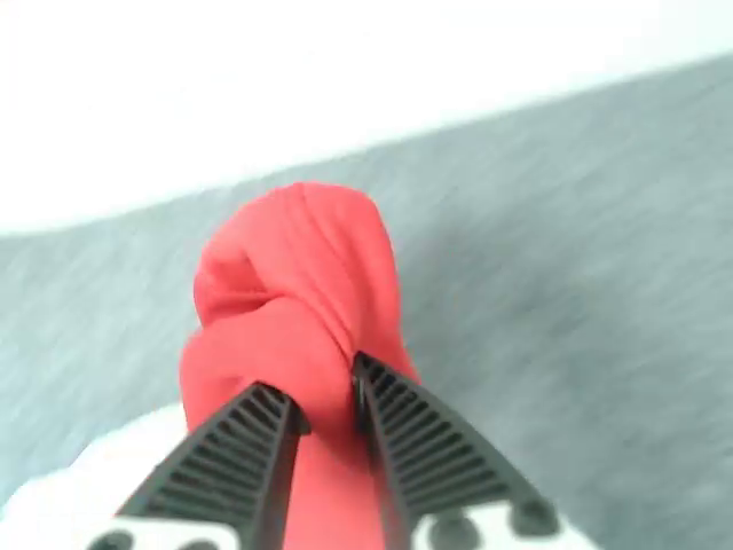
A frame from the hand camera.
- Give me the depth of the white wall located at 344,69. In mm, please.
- Seen from the camera, the white wall located at 344,69 lies at a depth of 419 mm.
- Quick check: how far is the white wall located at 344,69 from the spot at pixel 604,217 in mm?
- The real-world distance between the white wall located at 344,69 and the spot at pixel 604,217 is approximately 234 mm.
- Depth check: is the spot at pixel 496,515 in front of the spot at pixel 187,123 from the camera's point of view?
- Yes
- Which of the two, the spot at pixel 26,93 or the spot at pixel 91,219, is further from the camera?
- Checking the spot at pixel 26,93 against the spot at pixel 91,219, the farther from the camera turns out to be the spot at pixel 91,219.
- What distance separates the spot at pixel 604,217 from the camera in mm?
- Relative to the camera, the spot at pixel 604,217 sits at a depth of 392 mm.
